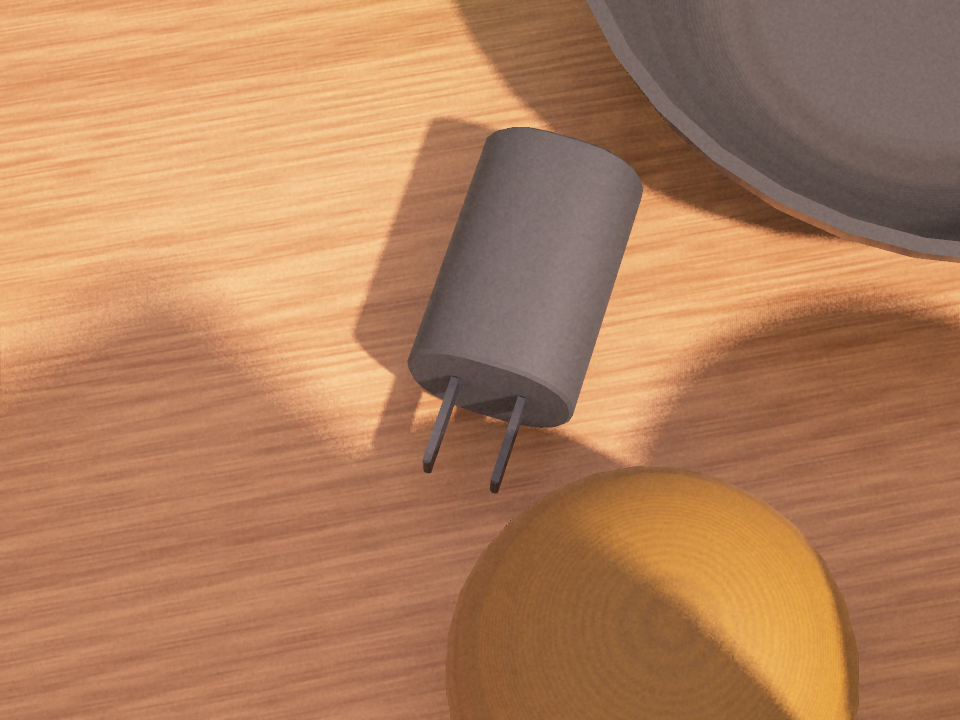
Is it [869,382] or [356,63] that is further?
[356,63]

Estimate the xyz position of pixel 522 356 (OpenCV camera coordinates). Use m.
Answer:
(0.007, -0.001, 0.326)

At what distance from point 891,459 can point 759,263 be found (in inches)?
1.83

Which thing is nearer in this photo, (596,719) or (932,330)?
(596,719)

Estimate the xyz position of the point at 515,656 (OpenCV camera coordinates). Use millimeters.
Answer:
(5, 44, 275)

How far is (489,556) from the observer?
29.3cm

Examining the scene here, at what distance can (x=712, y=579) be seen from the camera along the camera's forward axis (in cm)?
27.2

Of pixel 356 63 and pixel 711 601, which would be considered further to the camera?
pixel 356 63

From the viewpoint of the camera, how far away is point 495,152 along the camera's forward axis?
1.130ft

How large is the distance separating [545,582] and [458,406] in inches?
3.10

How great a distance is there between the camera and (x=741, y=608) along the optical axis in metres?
0.271

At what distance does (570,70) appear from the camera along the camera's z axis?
37.9 cm

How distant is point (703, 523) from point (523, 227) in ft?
0.257

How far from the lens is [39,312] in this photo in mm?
359

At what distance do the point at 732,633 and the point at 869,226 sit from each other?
3.32 inches

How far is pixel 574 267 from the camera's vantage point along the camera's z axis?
0.333m

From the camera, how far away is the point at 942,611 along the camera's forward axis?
33.7cm

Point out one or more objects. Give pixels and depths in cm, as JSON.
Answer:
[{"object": "charger", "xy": [525, 283], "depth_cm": 33.1}]
